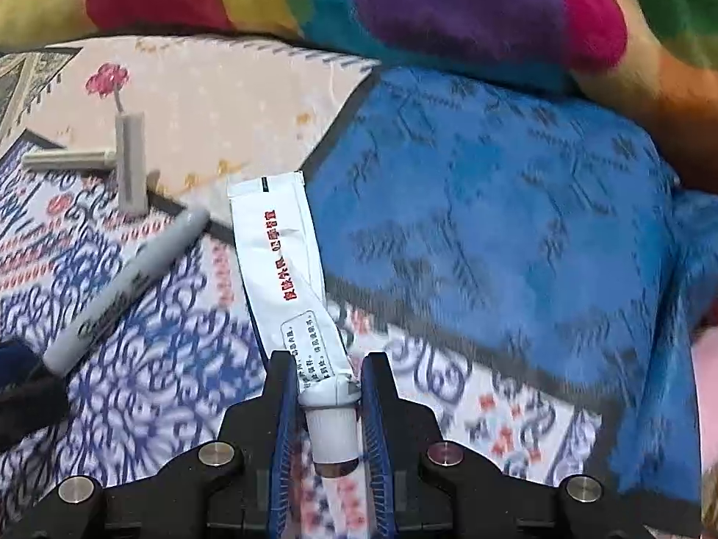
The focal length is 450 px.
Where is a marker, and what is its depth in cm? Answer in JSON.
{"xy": [157, 256], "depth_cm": 16.0}
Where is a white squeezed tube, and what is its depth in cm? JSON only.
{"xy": [275, 243], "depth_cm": 15.5}
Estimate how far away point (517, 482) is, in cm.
7.1
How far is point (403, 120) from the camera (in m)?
0.18
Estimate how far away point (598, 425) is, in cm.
10.9
